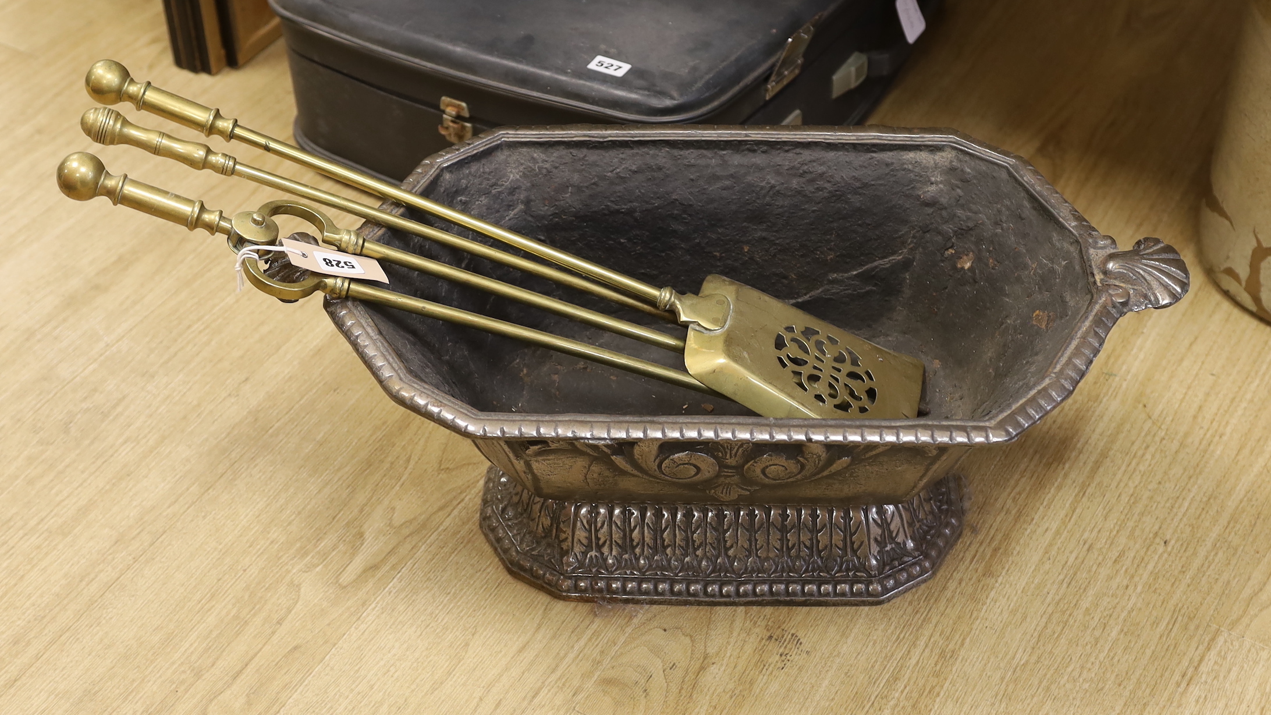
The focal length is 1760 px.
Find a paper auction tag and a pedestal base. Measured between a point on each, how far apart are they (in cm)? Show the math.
Paper auction tag: at (333, 261), depth: about 105.7 cm
Pedestal base: at (721, 547), depth: about 118.8 cm
Gap in the image plane: about 30.4 cm
Depth gap = 118.8 - 105.7 = 13.1 cm
Straight-line distance = sqrt(gap in the image plane^2 + depth gap^2) = sqrt(30.4^2 + 13.1^2) = 33.1 cm
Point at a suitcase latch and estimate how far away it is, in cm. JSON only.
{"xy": [792, 57], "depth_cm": 135.3}
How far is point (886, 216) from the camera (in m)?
1.224
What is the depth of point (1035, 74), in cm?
162.6
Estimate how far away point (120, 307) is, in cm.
139.9
